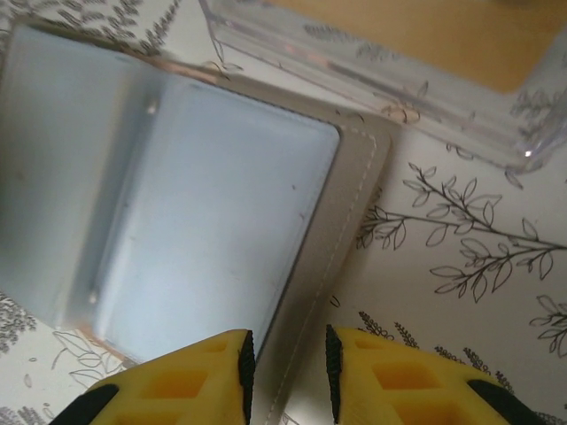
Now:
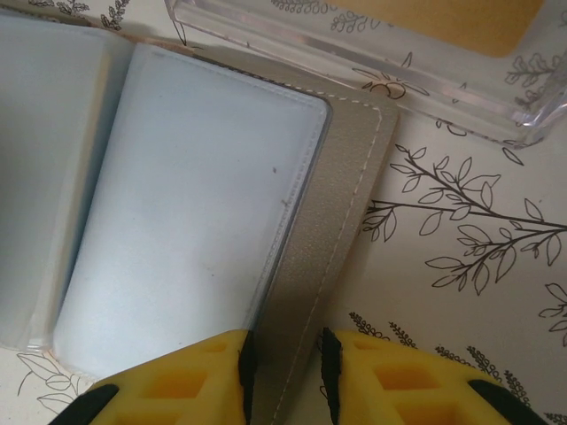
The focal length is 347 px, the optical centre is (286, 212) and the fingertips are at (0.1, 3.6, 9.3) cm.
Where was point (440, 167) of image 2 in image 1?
[448, 186]
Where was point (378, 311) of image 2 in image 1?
[386, 312]
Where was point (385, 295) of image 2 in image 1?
[393, 298]
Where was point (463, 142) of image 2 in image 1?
[470, 164]
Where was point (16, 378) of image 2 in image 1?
[51, 354]
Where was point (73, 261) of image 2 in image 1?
[98, 253]
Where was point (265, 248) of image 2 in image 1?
[284, 255]
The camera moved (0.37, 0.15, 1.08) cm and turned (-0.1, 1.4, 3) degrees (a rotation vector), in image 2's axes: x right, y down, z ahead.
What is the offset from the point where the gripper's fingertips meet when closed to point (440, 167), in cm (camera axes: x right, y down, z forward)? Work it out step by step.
Same point in image 1: (448, 186)
Lens distortion: small
With the camera's turn undone = (448, 186) rotated by (0.1, -1.4, -3) degrees = (436, 178)
Shift in y = 178 - 167 = 11 px
Pixels from centre = 178 - 212 = -34 px
Depth = (focal length × move down - pixels from centre × move ahead) / shift = (347 × 0.15 - (-34) × 1.08) / 11 = (52.05 - (-36.72)) / 11 = 88.77 / 11 = 8.1 cm
Right of the camera = (x - centre x) × depth / focal length = (440 - 286) × 8.1 / 347 = 3.6 cm
Down from the camera = (y - centre y) × depth / focal length = (167 - 212) × 8.1 / 347 = -1.1 cm
From the fingertips = (right, down, depth) - fingertips = (3.6, -1.1, 8.1) - (0.1, 3.6, 9.3) = (3.5, -4.7, -1.2) cm
If I closed now, would that point be between the fingertips? no
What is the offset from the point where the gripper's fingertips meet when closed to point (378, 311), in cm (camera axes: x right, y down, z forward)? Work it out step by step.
Same point in image 1: (386, 312)
Lens distortion: small
With the camera's turn undone = (386, 312) rotated by (0.1, -1.4, -3) degrees = (382, 306)
Shift in y = 306 - 311 = -5 px, too small to triangulate
Estimated depth ≈ 8.9 cm
Right of the camera = (x - centre x) × depth / focal length = (378 - 286) × 8.9 / 347 = 2.4 cm
Down from the camera = (y - centre y) × depth / focal length = (311 - 212) × 8.9 / 347 = 2.5 cm
From the fingertips = (right, down, depth) - fingertips = (2.4, 2.5, 8.9) - (0.1, 3.6, 9.3) = (2.3, -1.1, -0.4) cm
If I closed now, would that point be between the fingertips? maybe
